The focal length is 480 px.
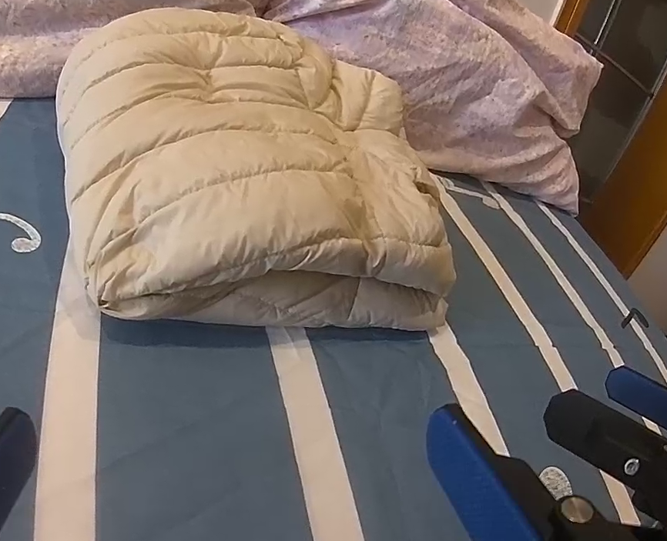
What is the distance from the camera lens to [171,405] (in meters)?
0.232

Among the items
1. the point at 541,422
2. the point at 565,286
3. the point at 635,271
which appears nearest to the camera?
the point at 541,422

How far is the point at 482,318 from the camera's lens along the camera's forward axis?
40.7 centimetres

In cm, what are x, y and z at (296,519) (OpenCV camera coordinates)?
(-1.3, 12.3, 21.2)

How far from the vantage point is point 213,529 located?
0.191 meters

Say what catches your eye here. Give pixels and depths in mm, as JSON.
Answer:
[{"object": "beige quilted jacket", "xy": [243, 172], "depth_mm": 259}]

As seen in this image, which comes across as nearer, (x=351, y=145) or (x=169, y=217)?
(x=169, y=217)

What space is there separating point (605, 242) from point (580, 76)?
3.827 feet

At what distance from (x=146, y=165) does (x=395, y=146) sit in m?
0.214

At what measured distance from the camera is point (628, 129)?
148.9 centimetres

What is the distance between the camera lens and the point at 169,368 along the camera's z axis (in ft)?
0.816

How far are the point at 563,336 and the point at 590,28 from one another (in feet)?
3.901

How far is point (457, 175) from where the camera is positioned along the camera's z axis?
0.665 metres

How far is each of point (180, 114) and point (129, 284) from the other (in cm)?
12.0

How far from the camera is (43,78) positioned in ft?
1.320

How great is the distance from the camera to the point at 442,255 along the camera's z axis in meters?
0.326

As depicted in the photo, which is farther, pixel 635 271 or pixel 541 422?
pixel 635 271

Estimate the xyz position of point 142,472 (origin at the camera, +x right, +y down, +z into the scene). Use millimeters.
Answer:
(-87, 98, 198)
